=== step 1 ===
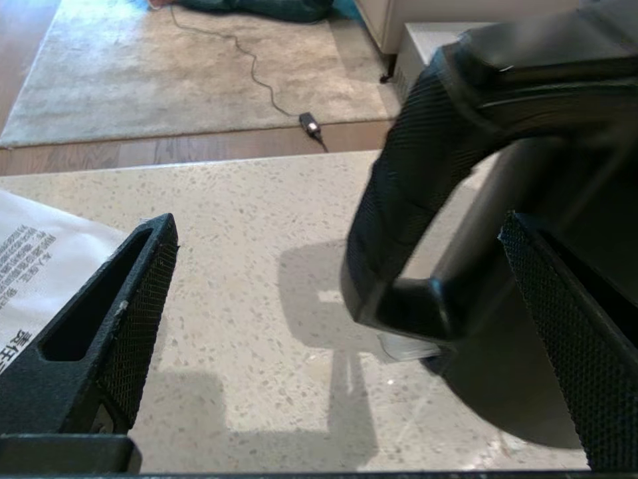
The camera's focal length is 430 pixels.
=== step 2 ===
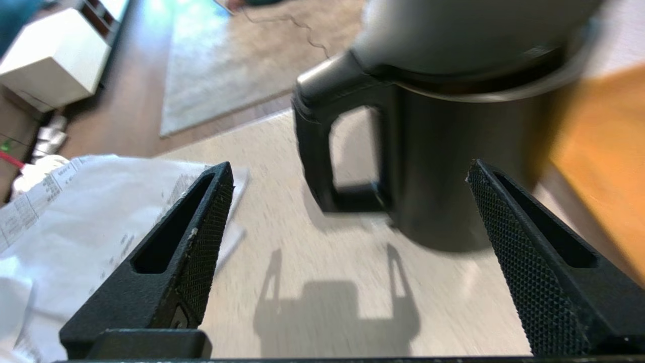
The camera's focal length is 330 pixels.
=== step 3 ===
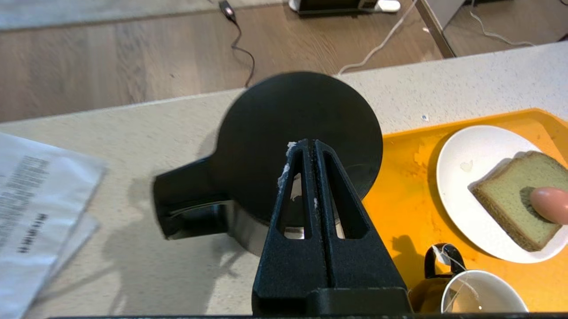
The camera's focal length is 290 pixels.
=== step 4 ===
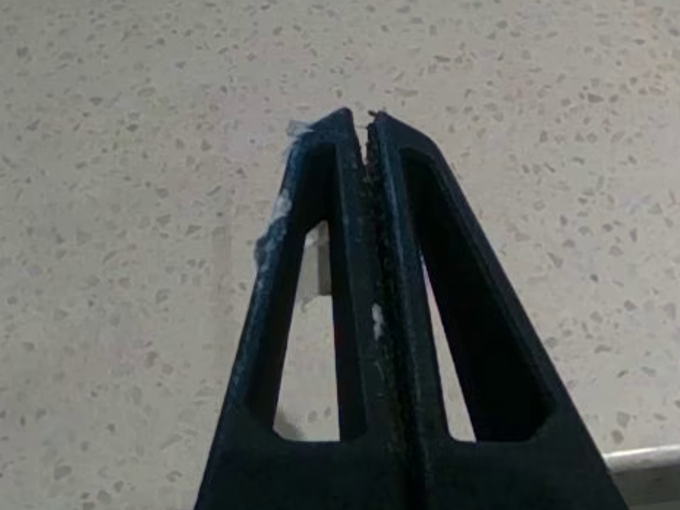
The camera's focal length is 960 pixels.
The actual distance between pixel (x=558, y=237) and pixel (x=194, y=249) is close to 0.1 m.
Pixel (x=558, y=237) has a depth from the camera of 0.3 m.
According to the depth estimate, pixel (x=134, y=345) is 0.3 m from the camera.
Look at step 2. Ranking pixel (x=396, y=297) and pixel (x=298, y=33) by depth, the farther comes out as pixel (x=298, y=33).
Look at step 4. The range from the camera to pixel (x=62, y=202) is 0.3 m.
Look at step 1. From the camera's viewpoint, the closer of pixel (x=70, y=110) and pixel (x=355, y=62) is pixel (x=70, y=110).
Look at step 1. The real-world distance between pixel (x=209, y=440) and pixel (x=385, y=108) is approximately 1.7 m.
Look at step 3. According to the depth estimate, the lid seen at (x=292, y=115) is 0.2 m from the camera.
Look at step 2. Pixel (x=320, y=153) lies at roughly 0.2 m from the camera.
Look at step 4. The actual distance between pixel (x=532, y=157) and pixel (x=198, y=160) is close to 0.1 m.
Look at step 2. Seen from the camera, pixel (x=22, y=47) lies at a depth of 2.1 m.
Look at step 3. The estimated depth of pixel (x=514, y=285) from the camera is 0.4 m.
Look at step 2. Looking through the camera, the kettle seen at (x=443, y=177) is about 0.2 m away.
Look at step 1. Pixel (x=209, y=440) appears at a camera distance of 0.2 m.
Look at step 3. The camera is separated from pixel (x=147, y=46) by 1.5 m.
